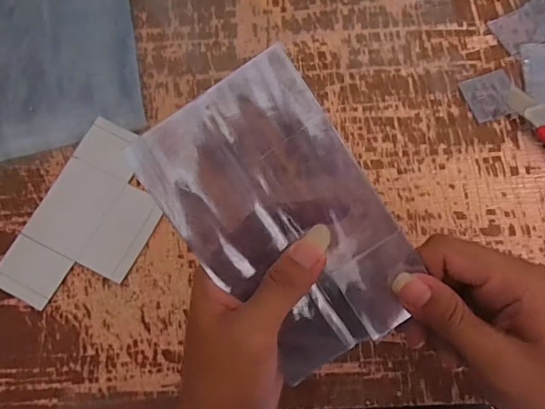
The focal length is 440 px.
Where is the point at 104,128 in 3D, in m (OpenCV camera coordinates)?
(-0.156, -0.070, 0.410)

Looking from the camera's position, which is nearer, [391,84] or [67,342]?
[67,342]

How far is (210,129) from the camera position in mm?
245

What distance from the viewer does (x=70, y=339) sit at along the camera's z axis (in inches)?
13.84

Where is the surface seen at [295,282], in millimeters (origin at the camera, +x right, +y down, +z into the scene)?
(13, 44, 244)

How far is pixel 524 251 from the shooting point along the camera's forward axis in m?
0.346

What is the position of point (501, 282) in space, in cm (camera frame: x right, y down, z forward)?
(12.1, 4.1, 22.9)

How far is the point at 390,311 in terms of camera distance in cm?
25.7

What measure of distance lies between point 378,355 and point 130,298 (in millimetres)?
201

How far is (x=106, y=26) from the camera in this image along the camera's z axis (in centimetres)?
46.7

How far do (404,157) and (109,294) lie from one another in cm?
27.7

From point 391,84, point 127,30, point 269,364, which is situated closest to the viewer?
point 269,364

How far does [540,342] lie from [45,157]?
16.20 inches

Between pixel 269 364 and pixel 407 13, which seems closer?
pixel 269 364

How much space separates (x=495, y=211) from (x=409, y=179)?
0.074 metres

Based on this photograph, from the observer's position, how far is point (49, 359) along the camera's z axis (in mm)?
346

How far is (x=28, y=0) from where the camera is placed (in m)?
0.485

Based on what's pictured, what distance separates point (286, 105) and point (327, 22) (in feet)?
0.823

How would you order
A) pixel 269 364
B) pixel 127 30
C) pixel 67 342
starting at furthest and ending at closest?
pixel 127 30 → pixel 67 342 → pixel 269 364

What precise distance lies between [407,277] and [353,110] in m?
0.217

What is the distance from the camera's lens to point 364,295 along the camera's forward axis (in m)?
0.259

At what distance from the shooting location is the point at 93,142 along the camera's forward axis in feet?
1.328

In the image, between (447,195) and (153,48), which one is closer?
(447,195)
